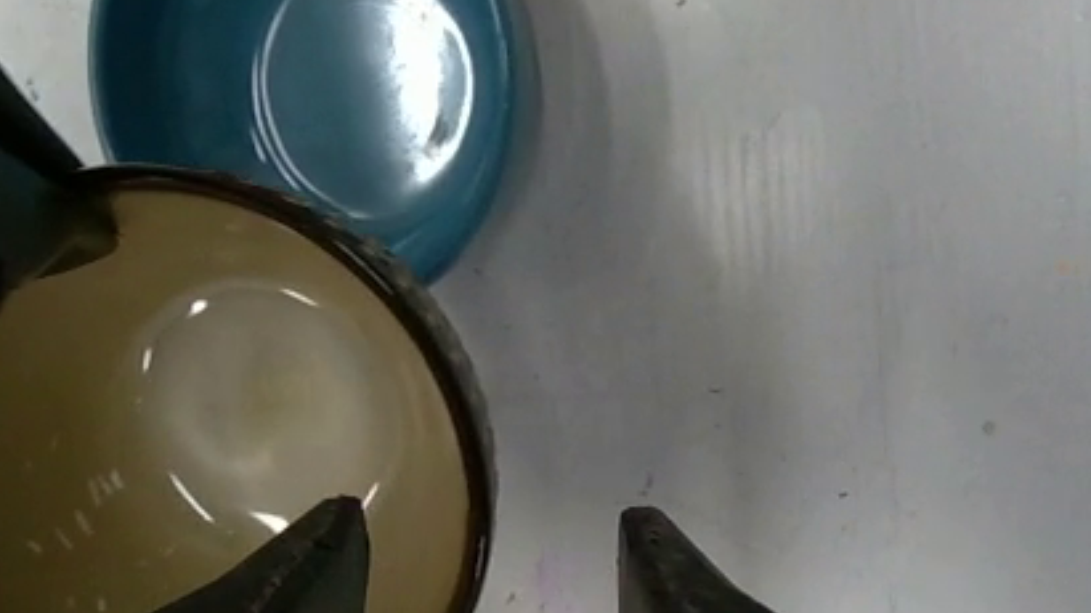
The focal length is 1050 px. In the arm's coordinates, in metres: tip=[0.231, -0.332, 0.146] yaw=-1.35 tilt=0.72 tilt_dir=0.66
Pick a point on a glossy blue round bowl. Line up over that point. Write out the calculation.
Glossy blue round bowl: pixel (311, 33)
Where the gripper would land: (689, 361)
Offset right in the image ≈ -0.104 m
Offset up in the image ≈ 0.084 m
Image right, in the arm's axes = (cos(yaw), sin(yaw)) = (cos(-1.35), sin(-1.35)) = (0.219, -0.976)
Image up, in the arm's axes = (-sin(yaw), cos(yaw)) = (0.976, 0.219)
Move = offset right * image right + offset up * image up = -0.104 * (0.219, -0.976) + 0.084 * (0.976, 0.219) = (0.059, 0.120) m
Target = tip + move = (0.231, -0.332) + (0.059, 0.120) = (0.290, -0.212) m
Distance to move = sqrt(0.059^2 + 0.120^2) = 0.134 m
Lined up before moving (within 0.02 m)? 0.134 >= 0.02, so no
